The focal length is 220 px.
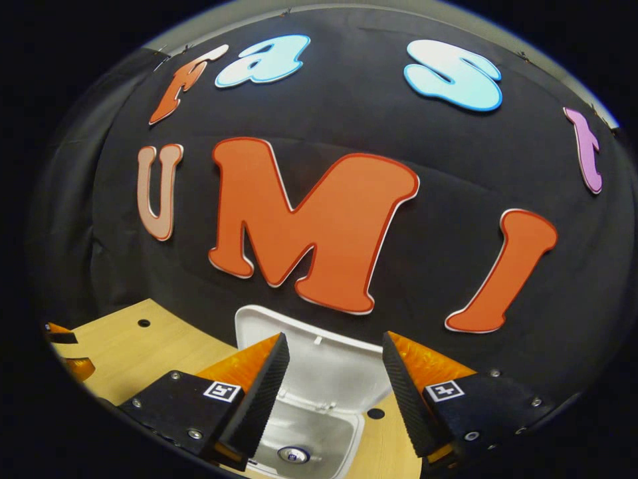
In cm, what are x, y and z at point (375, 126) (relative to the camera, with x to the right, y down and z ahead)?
(7.3, -17.5, 24.3)

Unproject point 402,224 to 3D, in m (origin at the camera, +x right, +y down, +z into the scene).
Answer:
(0.112, -0.024, 0.272)

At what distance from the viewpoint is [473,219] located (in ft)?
0.78

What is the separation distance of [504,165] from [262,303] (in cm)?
50.0

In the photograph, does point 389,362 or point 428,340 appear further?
point 428,340

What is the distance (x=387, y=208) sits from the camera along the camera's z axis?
270 millimetres

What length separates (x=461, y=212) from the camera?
0.24 metres

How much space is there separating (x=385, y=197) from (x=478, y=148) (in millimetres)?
164

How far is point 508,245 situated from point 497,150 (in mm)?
162

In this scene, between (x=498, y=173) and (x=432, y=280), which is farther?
(x=432, y=280)

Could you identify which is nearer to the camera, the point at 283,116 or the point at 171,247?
the point at 283,116

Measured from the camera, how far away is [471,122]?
0.19 metres

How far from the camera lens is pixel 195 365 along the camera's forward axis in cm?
43.6

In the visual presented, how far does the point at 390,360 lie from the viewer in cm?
10.6

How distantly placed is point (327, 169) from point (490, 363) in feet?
1.93

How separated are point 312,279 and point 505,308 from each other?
361mm

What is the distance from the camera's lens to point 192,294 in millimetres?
485

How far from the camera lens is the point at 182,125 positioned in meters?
0.33

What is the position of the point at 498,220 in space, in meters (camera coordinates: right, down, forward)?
(0.255, -0.034, 0.224)

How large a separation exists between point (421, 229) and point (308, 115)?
24.7 centimetres

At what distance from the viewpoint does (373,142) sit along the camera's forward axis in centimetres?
25.1

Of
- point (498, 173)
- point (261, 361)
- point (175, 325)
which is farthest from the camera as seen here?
point (175, 325)

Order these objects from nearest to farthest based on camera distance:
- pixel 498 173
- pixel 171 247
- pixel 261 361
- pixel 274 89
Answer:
1. pixel 261 361
2. pixel 498 173
3. pixel 274 89
4. pixel 171 247
